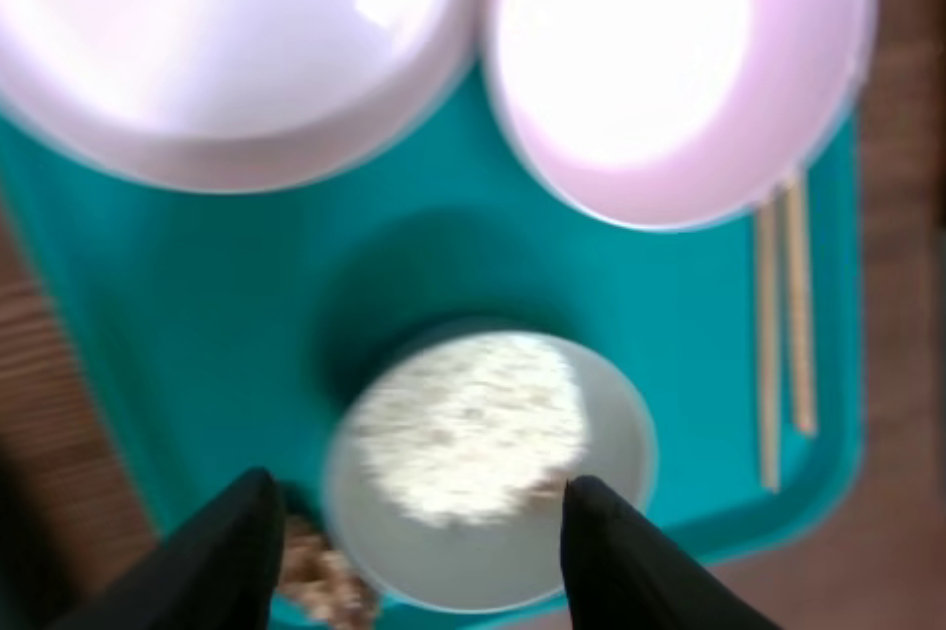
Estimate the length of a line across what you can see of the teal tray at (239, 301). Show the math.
Physical span ≈ 32.4 cm
Edges: (46, 287), (859, 332)
Apparent span = √((859 − 46)² + (332 − 287)²) = 814 px
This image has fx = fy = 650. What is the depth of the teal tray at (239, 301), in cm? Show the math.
Depth = focal length × physical span / apparent span = 650 × 32.4 / 814 = 25.9 cm
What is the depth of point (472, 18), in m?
0.22
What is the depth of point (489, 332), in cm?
24.9
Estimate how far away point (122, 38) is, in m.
0.22
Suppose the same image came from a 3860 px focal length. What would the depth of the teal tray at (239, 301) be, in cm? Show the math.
Depth = focal length × physical span / apparent span = 3860 × 32.4 / 814 = 153.6 cm
